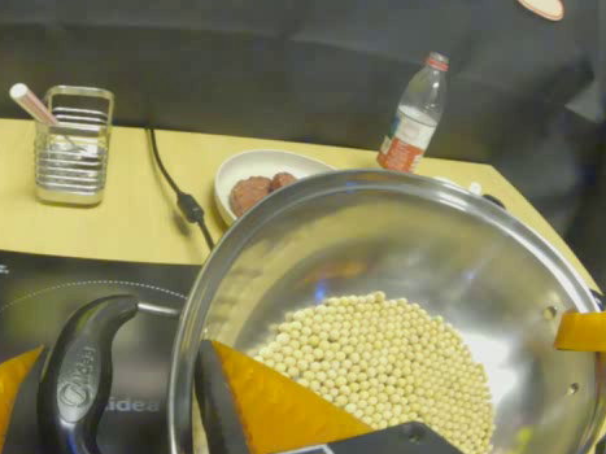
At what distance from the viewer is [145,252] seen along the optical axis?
391mm

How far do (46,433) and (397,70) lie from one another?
0.74 metres

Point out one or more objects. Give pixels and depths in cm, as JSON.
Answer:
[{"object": "cooktop", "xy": [14, 321], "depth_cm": 21.7}, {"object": "pot", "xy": [391, 334], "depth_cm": 26.6}]

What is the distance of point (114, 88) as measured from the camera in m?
0.51

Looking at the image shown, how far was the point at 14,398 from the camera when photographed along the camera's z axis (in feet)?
0.30

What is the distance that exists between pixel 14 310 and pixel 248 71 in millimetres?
498

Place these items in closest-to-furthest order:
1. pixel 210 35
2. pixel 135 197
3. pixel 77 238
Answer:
pixel 77 238, pixel 135 197, pixel 210 35

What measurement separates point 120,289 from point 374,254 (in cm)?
18.0

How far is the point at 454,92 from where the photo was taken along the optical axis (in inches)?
30.10

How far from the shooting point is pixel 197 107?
583 millimetres

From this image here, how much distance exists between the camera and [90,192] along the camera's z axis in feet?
1.29

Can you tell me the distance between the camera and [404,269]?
11.52 inches

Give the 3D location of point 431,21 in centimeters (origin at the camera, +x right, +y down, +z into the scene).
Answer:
(27.2, -38.1, 64.3)

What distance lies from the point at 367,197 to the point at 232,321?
116 mm

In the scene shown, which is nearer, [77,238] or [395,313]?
[395,313]

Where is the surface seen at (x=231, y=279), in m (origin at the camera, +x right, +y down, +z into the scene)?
(-0.031, 0.027, 0.186)

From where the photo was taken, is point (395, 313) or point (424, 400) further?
point (395, 313)

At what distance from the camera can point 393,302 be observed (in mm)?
287
